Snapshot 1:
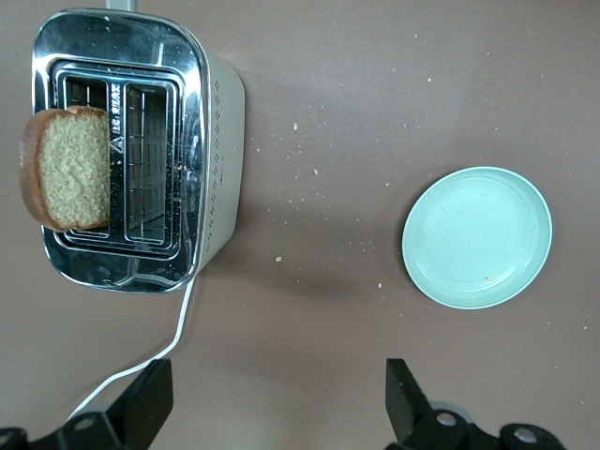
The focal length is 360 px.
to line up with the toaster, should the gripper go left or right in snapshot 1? left
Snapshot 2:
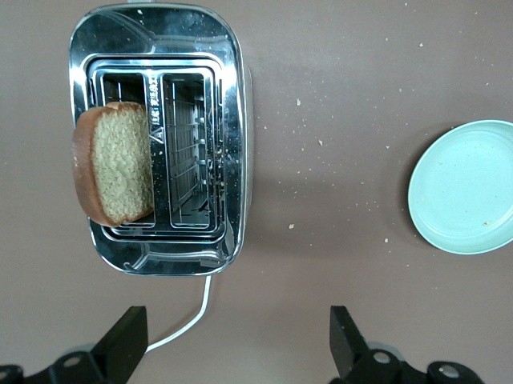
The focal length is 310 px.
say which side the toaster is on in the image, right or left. left
